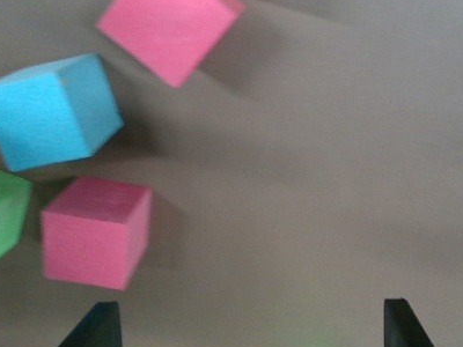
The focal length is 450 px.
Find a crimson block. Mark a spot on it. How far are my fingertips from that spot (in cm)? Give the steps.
Where the fingertips would meet: pixel (253, 305), depth ≈ 16.4 cm
Crimson block: pixel (96, 222), depth ≈ 31.2 cm
Ahead = object depth - fingertip depth = 31.2 - 16.4 = 14.8 cm
Right of the fingertips ≈ -11.9 cm
Down from the fingertips ≈ -0.4 cm
Straight-line distance = sqrt(ahead^2 + right^2 + down^2) = sqrt(14.8^2 + (-11.9)^2 + (-0.4)^2) = 19.0 cm
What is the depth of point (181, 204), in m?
0.37
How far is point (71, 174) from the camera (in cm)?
36.4
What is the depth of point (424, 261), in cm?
38.9
